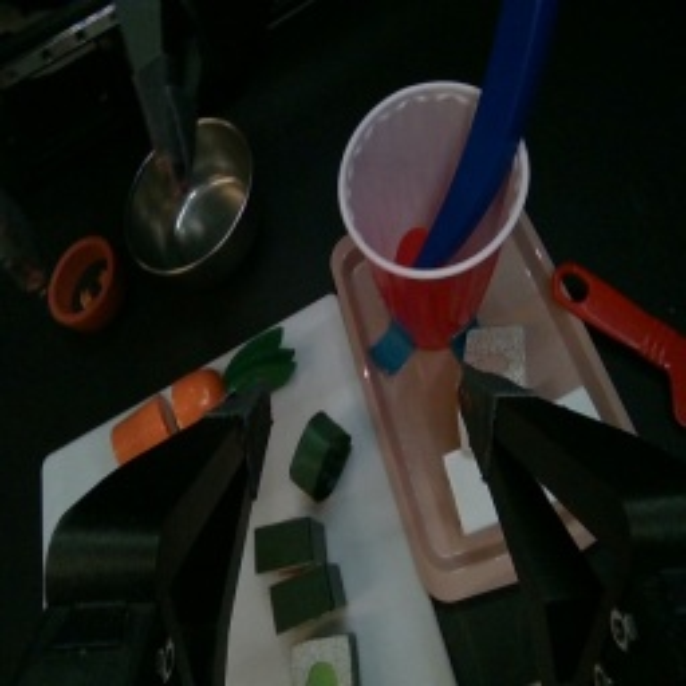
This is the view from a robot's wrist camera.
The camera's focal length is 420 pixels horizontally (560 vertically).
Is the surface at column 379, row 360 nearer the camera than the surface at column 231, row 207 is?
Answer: yep
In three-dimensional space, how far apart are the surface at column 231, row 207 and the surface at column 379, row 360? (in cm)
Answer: 18.1 cm
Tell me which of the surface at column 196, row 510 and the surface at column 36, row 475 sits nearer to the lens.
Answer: the surface at column 196, row 510
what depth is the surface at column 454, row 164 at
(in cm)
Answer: 26.7 cm
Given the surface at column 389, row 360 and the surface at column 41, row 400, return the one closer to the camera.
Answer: the surface at column 389, row 360
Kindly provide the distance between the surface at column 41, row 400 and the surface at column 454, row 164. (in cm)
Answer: 37.8 cm
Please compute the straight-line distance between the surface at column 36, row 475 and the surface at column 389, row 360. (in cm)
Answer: 30.3 cm
